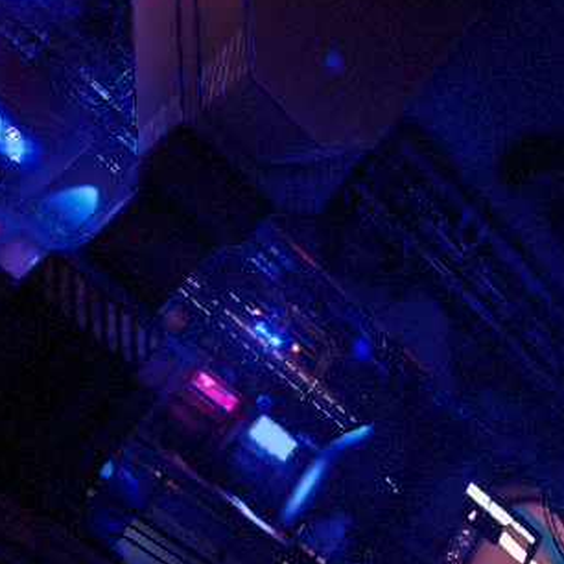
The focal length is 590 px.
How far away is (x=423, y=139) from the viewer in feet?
56.3

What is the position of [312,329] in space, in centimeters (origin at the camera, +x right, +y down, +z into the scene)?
(265, 341, 4843)

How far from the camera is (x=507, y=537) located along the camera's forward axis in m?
44.7

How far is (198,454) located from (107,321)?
28.3 meters

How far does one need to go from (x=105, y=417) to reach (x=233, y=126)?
20.3 ft

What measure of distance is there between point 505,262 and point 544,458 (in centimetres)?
871

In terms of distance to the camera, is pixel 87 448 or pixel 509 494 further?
pixel 509 494

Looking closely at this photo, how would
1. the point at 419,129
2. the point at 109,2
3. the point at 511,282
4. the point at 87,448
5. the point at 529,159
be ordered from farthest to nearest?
the point at 109,2, the point at 511,282, the point at 419,129, the point at 529,159, the point at 87,448

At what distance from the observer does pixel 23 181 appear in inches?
1774

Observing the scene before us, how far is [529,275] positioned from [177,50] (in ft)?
44.4

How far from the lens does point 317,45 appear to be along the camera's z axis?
9.49 m

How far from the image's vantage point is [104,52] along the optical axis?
28503 millimetres

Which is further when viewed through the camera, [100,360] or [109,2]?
[109,2]

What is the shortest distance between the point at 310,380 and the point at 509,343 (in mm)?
30585

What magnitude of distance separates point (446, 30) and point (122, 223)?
8034mm

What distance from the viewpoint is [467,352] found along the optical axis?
21555 millimetres

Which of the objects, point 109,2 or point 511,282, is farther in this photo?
point 109,2

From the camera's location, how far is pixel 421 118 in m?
16.3

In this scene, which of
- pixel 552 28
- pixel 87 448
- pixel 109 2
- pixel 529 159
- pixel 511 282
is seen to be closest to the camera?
pixel 552 28

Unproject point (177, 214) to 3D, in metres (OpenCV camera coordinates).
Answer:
(-2.34, -1.64, 13.86)

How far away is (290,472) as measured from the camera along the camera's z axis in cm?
4135

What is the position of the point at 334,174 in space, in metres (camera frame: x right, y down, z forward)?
(1.31, -2.68, 14.11)

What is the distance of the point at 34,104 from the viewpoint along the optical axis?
4606 cm
